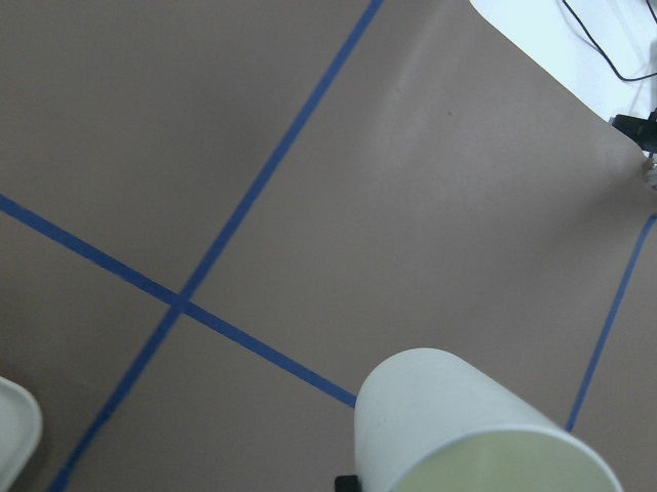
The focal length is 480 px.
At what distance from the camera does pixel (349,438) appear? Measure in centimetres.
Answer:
41.0 cm.
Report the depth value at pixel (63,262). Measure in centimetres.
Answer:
Somewhere near 34.9 cm.
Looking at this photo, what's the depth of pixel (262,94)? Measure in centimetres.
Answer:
41.0 cm or so.
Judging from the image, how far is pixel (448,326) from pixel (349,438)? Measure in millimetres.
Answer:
Around 137 mm.
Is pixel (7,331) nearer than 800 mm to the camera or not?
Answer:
Yes.
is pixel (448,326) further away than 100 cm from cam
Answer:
No.
